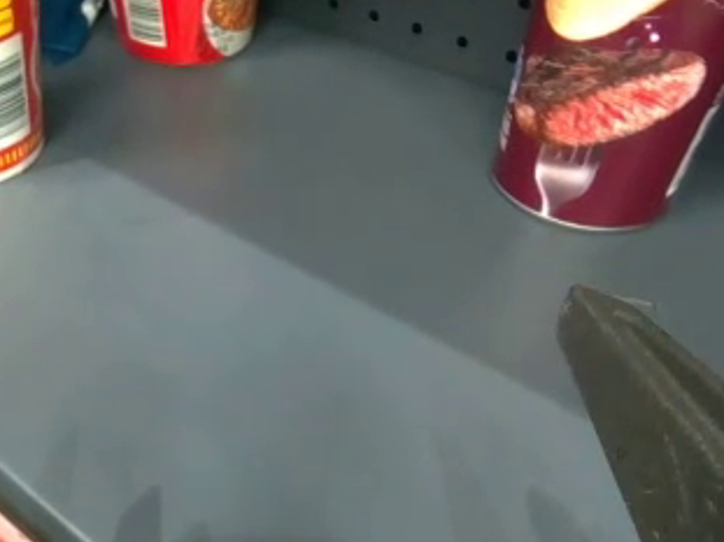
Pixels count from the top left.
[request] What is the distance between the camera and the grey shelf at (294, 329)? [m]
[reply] Along the camera's viewing axis, the grey shelf at (294, 329) is 0.244 m out.
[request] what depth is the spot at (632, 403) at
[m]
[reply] The distance between the lens and the spot at (632, 403) is 0.109 m.
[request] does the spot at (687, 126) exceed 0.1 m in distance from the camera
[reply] Yes
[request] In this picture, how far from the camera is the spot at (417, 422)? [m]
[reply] The distance between the lens and the spot at (417, 422) is 0.226 m.
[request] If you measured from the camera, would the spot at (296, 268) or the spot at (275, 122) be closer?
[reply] Of the spot at (296, 268) and the spot at (275, 122), the lower depth value goes to the spot at (296, 268).
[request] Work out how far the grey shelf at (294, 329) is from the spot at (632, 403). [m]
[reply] distance from the grey shelf at (294, 329) to the spot at (632, 403) is roughly 0.147 m
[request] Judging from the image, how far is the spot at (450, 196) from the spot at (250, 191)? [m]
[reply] A string stretched from the spot at (450, 196) to the spot at (250, 191) would measure 0.077 m.
